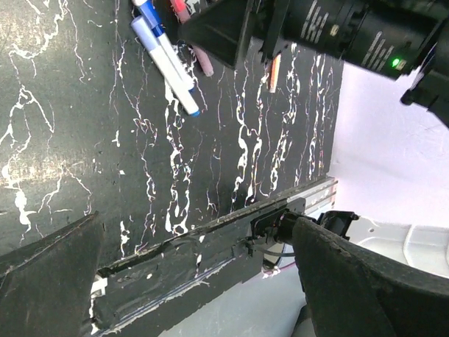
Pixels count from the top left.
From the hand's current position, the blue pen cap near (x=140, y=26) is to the left.
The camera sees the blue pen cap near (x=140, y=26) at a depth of 29.3 cm.
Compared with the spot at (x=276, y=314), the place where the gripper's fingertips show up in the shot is higher.
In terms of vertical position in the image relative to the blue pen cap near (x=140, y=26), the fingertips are further down.
